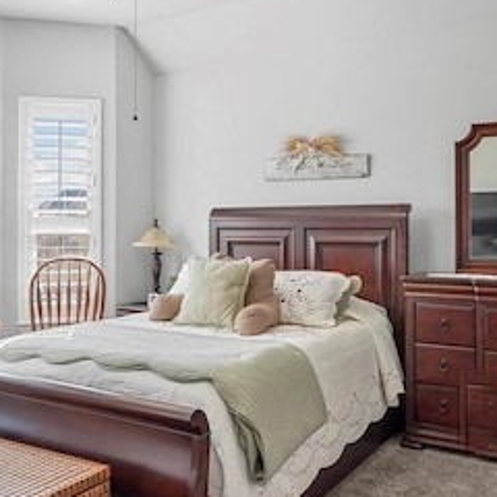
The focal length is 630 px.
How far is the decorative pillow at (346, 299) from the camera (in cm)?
361.1
